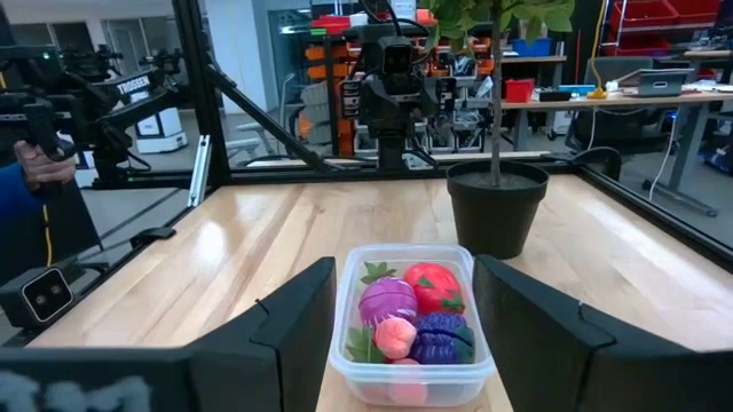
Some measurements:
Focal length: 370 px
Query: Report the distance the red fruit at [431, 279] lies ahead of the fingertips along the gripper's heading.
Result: 151 millimeters
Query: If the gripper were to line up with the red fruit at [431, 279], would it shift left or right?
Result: right
